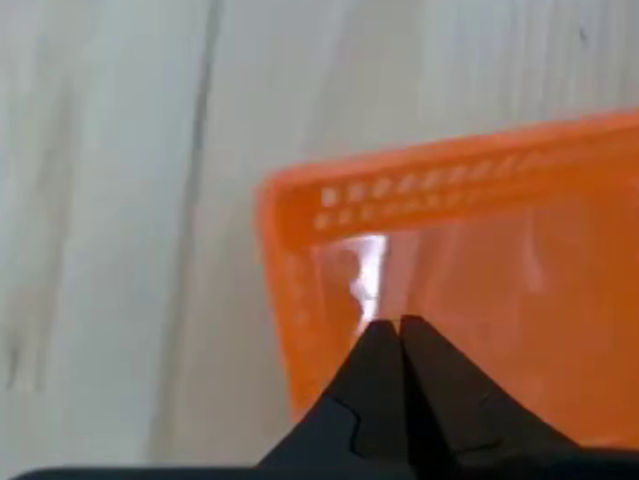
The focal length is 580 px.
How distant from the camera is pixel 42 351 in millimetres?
223

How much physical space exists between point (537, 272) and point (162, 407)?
15.0 centimetres

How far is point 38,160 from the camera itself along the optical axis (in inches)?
9.05

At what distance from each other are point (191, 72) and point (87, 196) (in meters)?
0.065

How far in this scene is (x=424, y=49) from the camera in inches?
8.26

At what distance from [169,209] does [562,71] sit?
16.0cm

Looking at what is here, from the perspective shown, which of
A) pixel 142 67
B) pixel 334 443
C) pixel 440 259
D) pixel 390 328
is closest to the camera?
pixel 334 443

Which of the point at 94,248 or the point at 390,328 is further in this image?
the point at 94,248

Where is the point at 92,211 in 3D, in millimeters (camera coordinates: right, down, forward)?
(-90, -11, 230)

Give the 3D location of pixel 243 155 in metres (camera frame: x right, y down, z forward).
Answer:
(-0.025, -0.028, 0.192)

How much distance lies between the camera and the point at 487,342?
0.201 meters

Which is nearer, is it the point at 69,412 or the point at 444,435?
the point at 444,435

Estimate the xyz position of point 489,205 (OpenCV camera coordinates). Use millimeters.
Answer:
(59, -12, 203)

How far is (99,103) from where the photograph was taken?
23.4 centimetres

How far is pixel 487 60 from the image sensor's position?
0.212 m

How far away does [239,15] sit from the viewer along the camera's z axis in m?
0.197

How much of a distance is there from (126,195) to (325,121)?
0.088 metres

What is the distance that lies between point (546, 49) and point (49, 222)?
0.202 metres

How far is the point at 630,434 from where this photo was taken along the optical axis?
0.647 ft

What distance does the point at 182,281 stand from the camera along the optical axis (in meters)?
0.231

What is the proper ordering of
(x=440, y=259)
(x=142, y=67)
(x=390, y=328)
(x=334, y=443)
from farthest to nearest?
(x=142, y=67), (x=440, y=259), (x=390, y=328), (x=334, y=443)

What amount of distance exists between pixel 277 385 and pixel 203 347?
3.3 cm

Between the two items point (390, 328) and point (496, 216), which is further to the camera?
point (496, 216)
